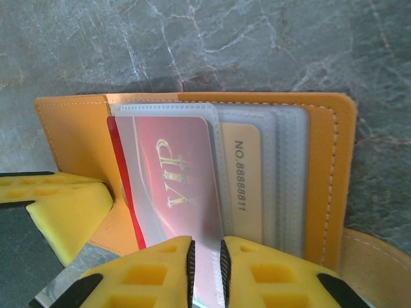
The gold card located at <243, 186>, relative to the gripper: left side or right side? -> right
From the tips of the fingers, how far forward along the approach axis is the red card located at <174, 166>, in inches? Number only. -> 0.4
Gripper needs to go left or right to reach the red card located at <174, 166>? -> left
